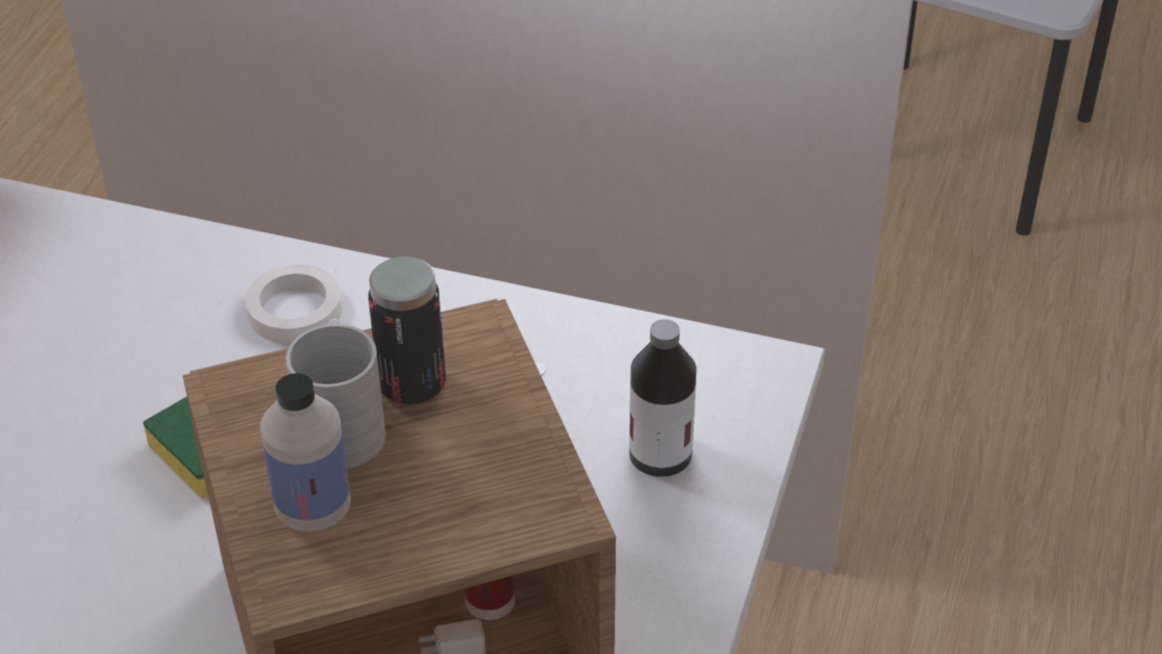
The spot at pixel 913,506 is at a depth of 2.98m.
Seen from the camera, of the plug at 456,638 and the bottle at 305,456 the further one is the plug.
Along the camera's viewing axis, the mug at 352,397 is 1.57m out.
